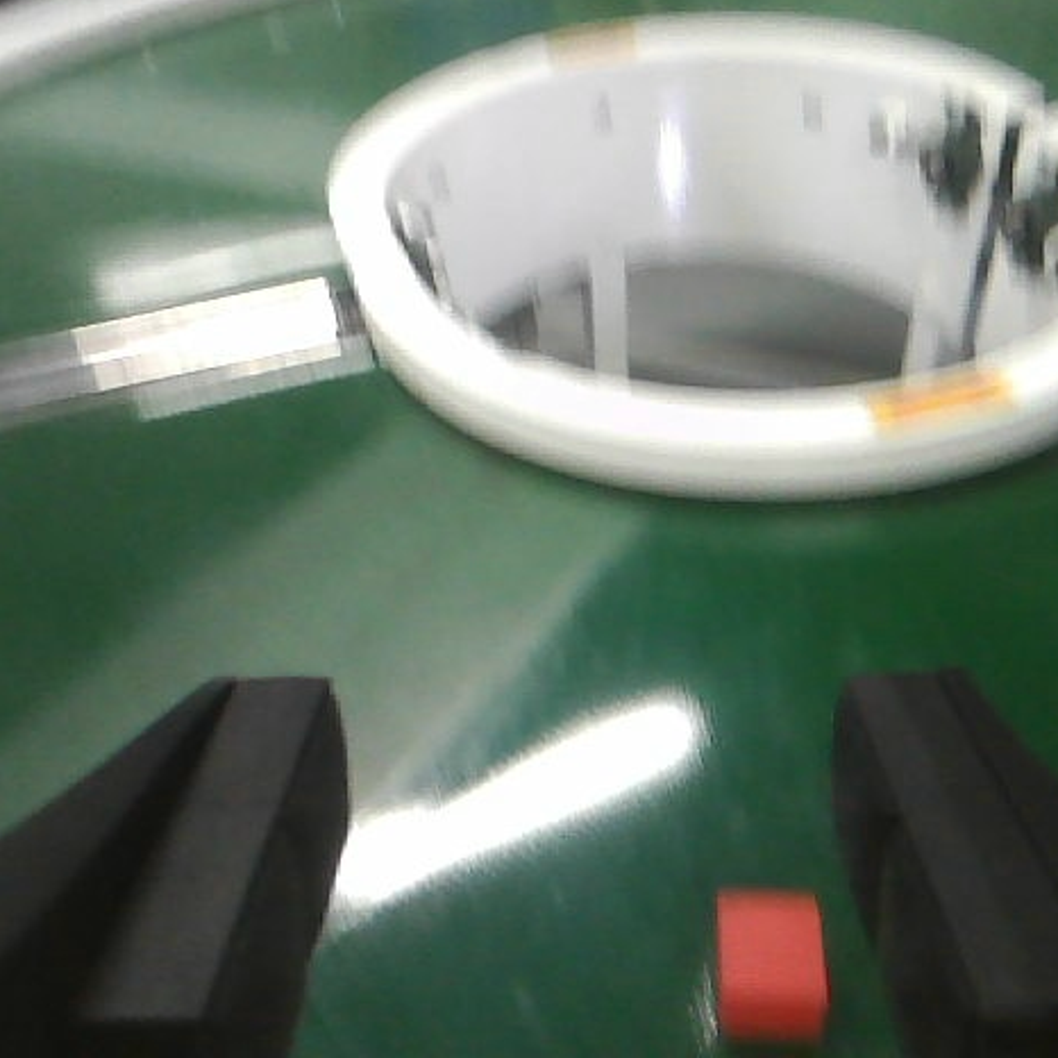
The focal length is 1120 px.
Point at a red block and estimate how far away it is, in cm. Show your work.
Position in the image: (773, 945)
Edge pixels: (718, 966), (825, 966)
Apparent size = 825 - 718 = 107 px
Physical size ~ 3.6 cm
Depth = focal length * physical size / apparent size = 1120 * 3.6 / 107 = 37.7 cm
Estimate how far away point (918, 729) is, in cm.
10.9
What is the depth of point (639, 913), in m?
0.439
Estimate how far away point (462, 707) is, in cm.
51.8
